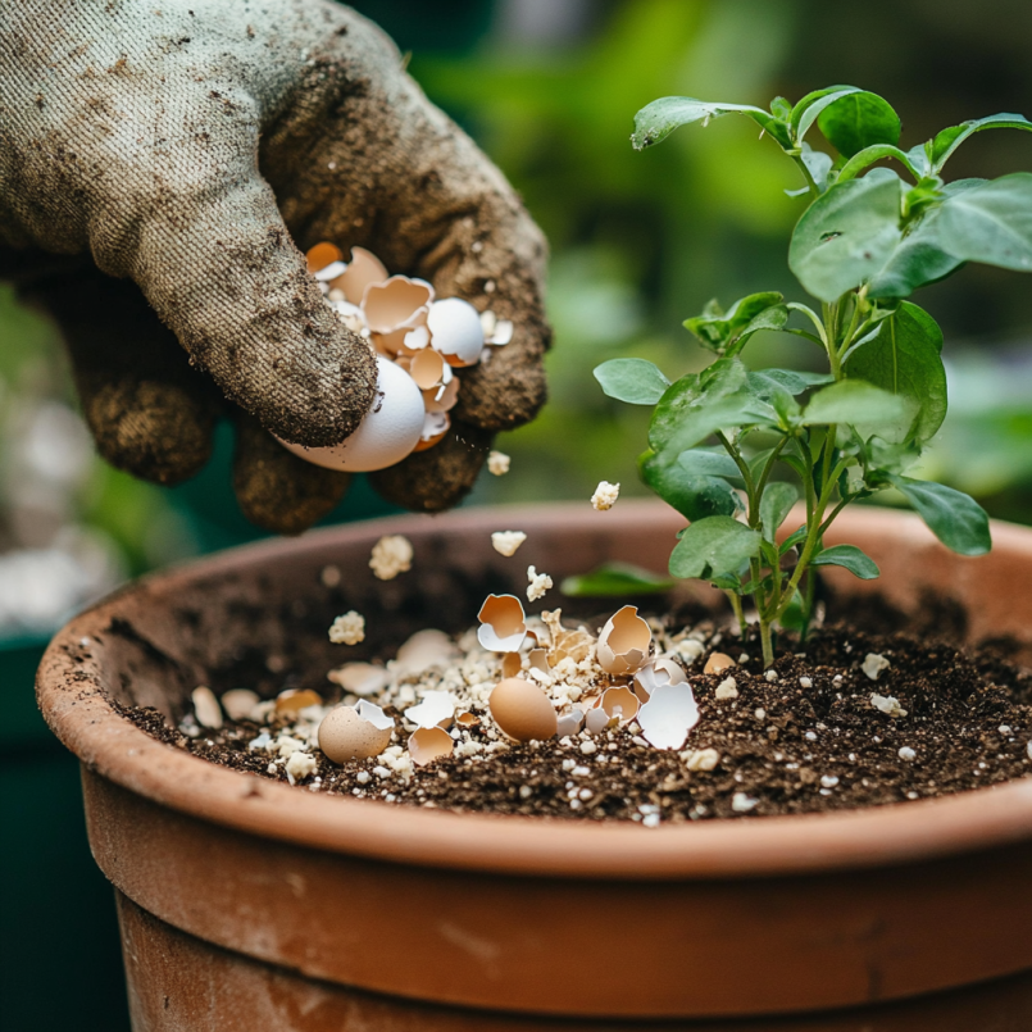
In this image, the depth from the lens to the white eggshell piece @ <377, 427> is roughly 20 inches.
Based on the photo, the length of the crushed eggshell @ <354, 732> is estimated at 1 inch.
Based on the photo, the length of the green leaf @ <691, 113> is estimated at 2 inches.
